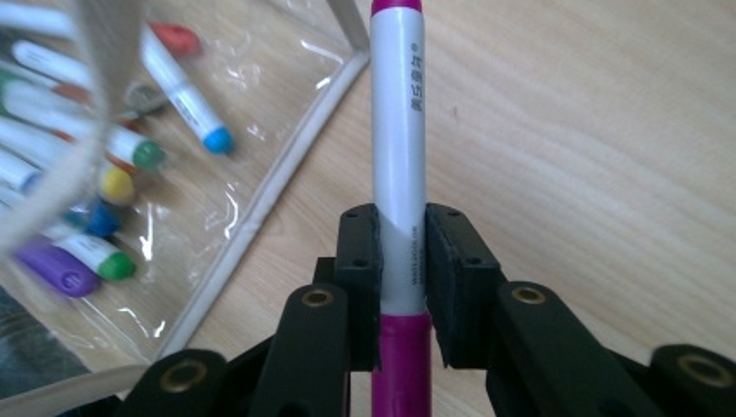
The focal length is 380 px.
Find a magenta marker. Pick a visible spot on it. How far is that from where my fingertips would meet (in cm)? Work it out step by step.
Where the fingertips would meet: pixel (397, 230), depth ≈ 11.2 cm
Magenta marker: pixel (396, 174), depth ≈ 9.4 cm
Ahead = object depth - fingertip depth = 9.4 - 11.2 = -1.8 cm
Right of the fingertips ≈ -0.2 cm
Down from the fingertips ≈ -1.5 cm
Distance = √(ahead² + right² + down²) = √((-1.8)² + (-0.2)² + (-1.5)²) = 2.4 cm
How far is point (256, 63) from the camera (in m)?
0.211
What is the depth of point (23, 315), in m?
0.202
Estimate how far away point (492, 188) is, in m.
0.187
